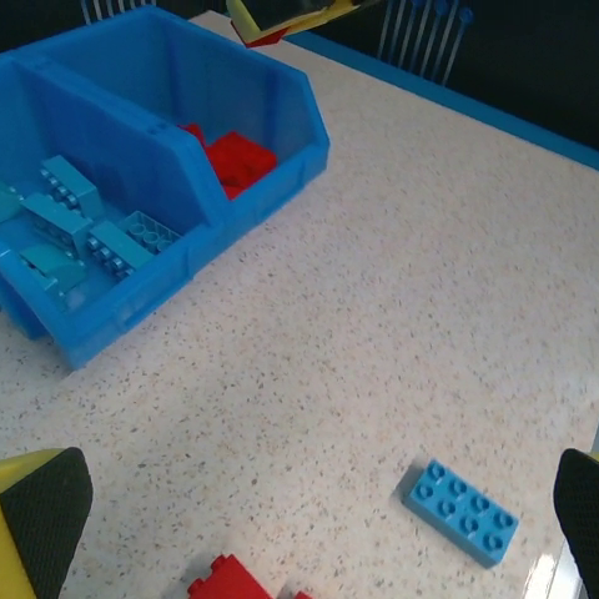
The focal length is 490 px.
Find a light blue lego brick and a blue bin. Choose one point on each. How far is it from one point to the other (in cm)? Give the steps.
Light blue lego brick: pixel (442, 498), depth ≈ 30.6 cm
Blue bin: pixel (97, 96), depth ≈ 38.5 cm
Offset in the image plane ≈ 38.4 cm
Depth offset = 38.5 − 30.6 = 7.9 cm
Total distance = √(offset in the image plane² + depth offset²) = √(38.4² + 7.9²) = 39.2 cm
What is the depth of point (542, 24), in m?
0.593
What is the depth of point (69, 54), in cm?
44.4
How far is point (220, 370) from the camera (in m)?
0.369
